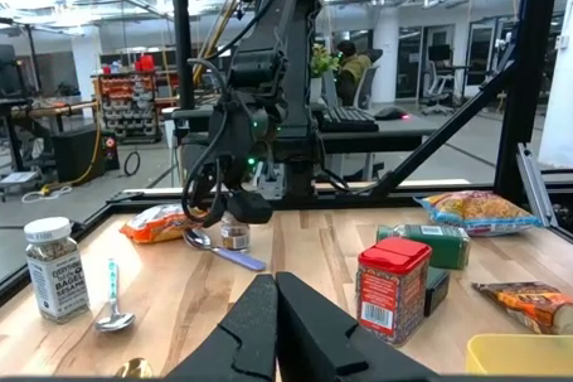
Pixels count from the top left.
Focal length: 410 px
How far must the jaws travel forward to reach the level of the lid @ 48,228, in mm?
Roughly 296 mm.
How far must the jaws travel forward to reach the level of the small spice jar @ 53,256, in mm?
Roughly 291 mm.
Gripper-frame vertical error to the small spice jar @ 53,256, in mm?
It's 129 mm down.
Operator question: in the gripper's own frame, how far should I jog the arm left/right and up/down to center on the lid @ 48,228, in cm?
Move 21 cm to the left and 10 cm down.
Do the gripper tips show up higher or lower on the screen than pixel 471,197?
In the image, the gripper tips appear lower than pixel 471,197.
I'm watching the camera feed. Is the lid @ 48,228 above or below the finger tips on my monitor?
The lid @ 48,228 appears above the finger tips in the image.
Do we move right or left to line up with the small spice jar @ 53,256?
Left, no doubt.
